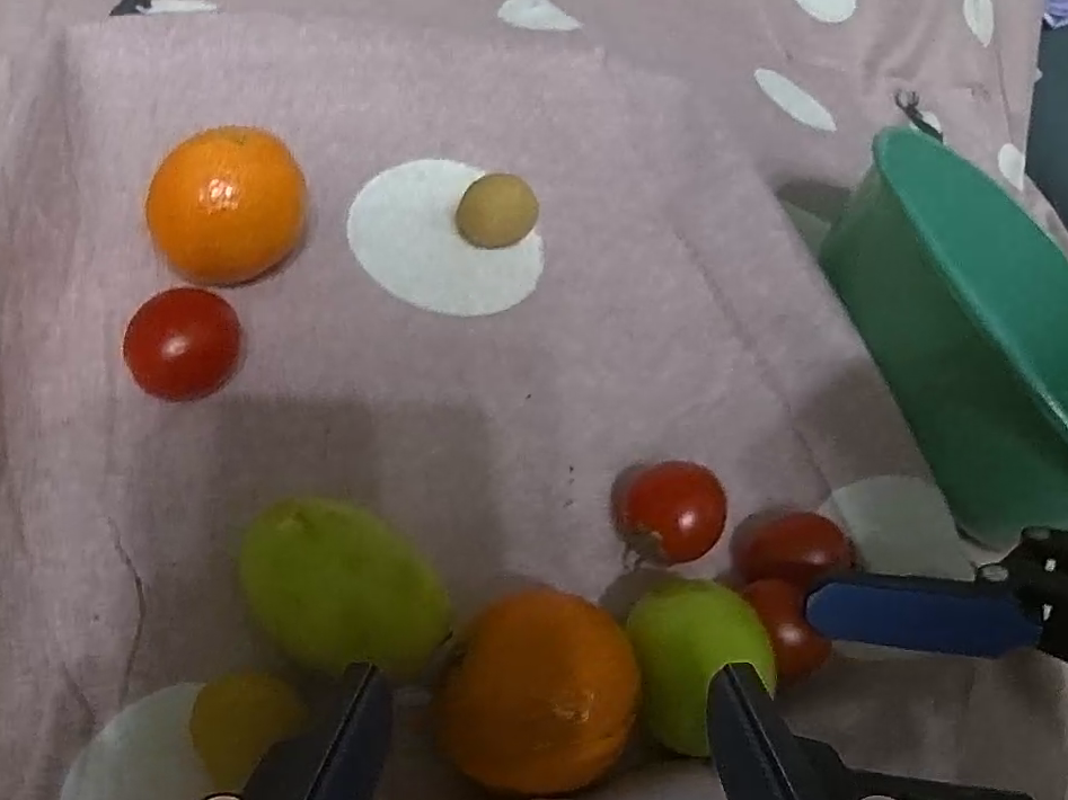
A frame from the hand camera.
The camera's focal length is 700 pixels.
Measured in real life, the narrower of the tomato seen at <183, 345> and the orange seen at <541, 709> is the tomato.
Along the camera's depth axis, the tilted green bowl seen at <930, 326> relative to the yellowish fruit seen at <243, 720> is farther.
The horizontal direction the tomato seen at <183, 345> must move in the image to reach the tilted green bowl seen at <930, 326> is right.
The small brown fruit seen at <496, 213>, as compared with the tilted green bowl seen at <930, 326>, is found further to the left in the image.
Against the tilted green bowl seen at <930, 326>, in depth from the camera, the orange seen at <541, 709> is closer.
